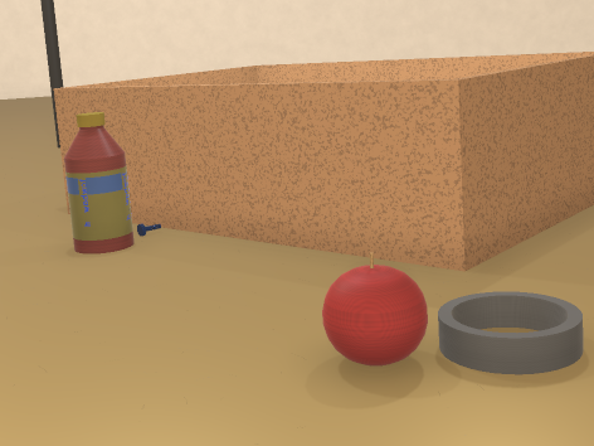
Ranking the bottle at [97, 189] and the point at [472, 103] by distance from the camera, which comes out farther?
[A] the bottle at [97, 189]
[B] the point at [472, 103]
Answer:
[A]
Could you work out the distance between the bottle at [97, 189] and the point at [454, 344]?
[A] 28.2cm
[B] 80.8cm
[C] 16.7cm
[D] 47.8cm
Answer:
[D]
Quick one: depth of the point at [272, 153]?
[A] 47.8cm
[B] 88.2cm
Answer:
[B]
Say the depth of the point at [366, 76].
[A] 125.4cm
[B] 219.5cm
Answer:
[A]
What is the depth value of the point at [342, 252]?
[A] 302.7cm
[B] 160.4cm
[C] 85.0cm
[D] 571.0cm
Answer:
[C]
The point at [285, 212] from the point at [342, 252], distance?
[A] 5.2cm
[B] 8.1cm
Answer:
[B]
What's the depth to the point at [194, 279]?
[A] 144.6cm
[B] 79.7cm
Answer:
[B]
